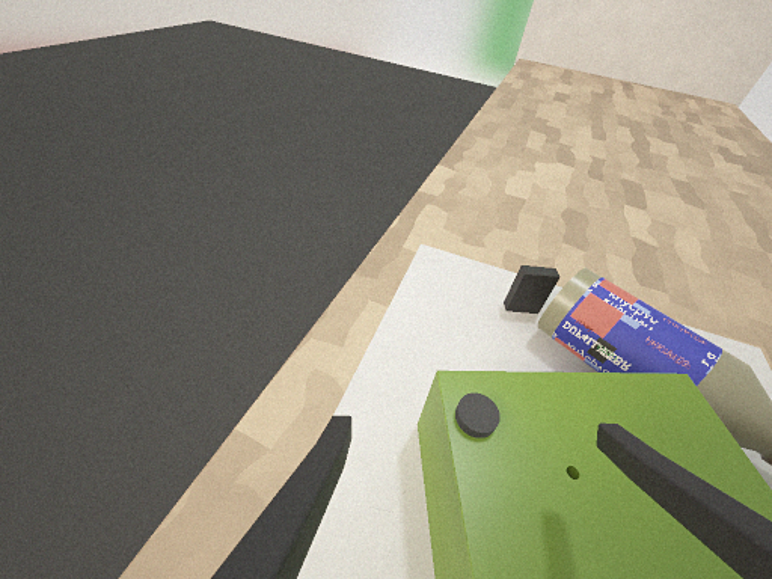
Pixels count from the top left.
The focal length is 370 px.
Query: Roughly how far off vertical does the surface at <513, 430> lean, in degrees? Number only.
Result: 90
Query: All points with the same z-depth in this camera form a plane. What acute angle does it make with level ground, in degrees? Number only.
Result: 46
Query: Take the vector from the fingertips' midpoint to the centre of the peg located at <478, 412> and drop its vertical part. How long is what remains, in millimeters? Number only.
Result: 31
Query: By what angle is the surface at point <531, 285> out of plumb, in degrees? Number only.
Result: 0
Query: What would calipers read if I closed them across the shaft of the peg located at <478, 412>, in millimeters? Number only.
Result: 22
